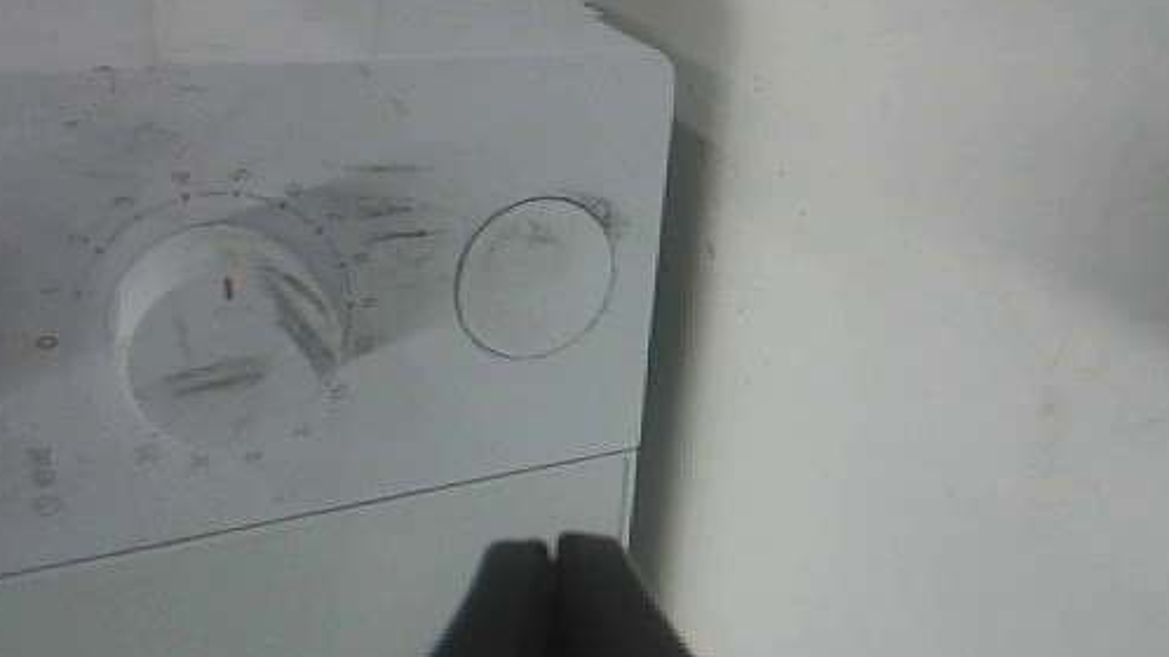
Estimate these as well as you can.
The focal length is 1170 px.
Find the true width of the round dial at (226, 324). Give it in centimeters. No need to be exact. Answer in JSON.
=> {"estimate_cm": 4}
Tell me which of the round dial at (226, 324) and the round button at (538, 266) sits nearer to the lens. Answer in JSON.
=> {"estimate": "round dial"}
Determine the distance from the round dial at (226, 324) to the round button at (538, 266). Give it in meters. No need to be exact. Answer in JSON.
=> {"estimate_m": 0.07}
